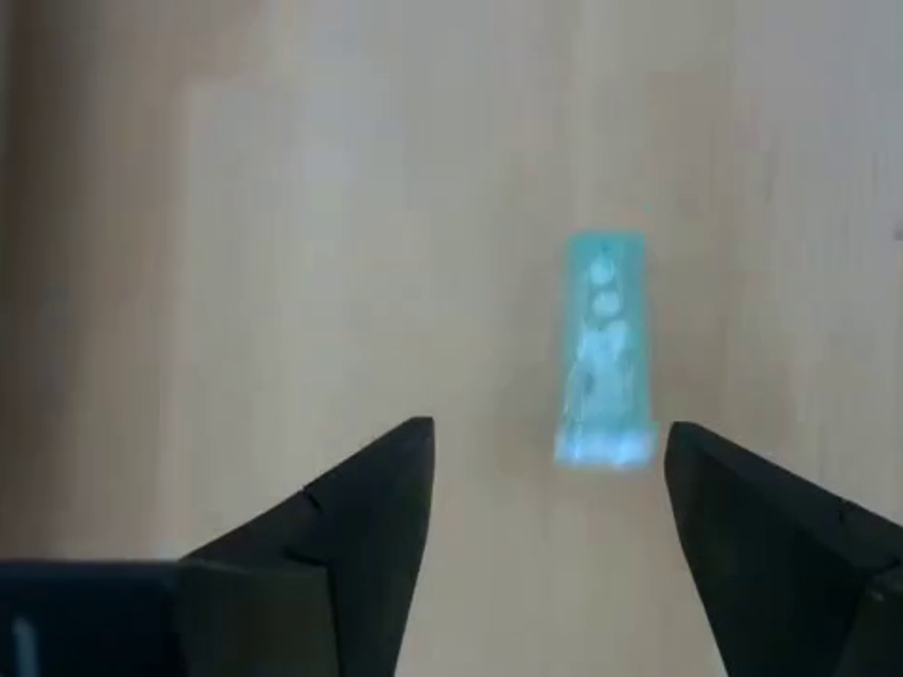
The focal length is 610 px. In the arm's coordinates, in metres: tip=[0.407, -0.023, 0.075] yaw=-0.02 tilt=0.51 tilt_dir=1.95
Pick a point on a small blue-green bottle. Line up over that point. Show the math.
Small blue-green bottle: pixel (604, 352)
Where the gripper would land: (586, 435)
Gap right in the picture ≈ 0.007 m
Gap up in the picture ≈ 0.024 m
Picture right, in the arm's axes = (cos(yaw), sin(yaw)) = (cos(-0.02), sin(-0.02)) = (1.000, -0.020)
Picture up, in the arm's axes = (-sin(yaw), cos(yaw)) = (0.020, 1.000)
Move = gap right × picture right + gap up × picture up = 0.007 × (1.000, -0.020) + 0.024 × (0.020, 1.000) = (0.007, 0.024) m
Goal = tip + move = (0.407, -0.023) + (0.007, 0.024) = (0.414, 0.001) m
Length of the move = √(0.007² + 0.024²) = 0.025 m
Lined up before moving (within 0.02 m)? 0.025 ≥ 0.02, so no
